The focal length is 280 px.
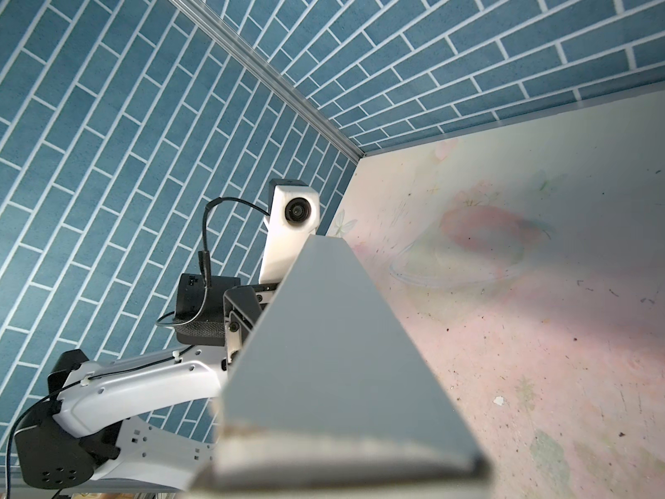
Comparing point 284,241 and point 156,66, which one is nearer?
point 284,241

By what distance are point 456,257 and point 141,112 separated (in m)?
0.709

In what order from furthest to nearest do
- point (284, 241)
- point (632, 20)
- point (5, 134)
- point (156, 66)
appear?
point (156, 66), point (5, 134), point (632, 20), point (284, 241)

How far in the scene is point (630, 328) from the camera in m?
0.280

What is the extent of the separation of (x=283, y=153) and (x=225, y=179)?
0.179m

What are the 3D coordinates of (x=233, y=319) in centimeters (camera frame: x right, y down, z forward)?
(-7.6, 5.0, 21.3)

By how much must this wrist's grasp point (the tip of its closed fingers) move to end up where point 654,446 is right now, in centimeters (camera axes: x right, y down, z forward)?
(28.1, 10.6, 14.5)

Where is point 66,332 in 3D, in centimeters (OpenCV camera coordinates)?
(-57.7, 17.0, 60.1)

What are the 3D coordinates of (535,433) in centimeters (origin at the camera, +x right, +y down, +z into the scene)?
(22.1, 18.7, 29.9)

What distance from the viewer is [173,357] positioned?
31.7cm

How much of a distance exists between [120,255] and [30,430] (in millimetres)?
446

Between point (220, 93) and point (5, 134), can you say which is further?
point (220, 93)

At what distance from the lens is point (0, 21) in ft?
1.683

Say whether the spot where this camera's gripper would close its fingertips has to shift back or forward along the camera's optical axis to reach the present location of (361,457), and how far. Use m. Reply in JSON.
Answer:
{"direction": "back", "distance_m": 0.049}

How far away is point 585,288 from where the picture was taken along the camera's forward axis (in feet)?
1.057

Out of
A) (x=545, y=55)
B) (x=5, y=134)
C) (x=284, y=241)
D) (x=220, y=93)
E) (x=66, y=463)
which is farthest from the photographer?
(x=220, y=93)

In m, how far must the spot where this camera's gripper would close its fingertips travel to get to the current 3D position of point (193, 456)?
0.459

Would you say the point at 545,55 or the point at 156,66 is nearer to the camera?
the point at 545,55

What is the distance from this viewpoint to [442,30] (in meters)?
0.449

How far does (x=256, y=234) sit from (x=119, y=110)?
1.261 ft

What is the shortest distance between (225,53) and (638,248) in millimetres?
839

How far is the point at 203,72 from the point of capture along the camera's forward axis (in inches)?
26.89

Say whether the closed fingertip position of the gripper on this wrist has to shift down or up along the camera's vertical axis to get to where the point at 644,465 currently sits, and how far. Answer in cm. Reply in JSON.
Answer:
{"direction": "down", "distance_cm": 12.2}

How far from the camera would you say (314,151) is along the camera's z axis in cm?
85.4

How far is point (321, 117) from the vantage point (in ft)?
2.711

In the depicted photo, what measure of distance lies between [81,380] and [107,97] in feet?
1.829

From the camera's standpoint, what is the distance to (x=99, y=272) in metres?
0.620
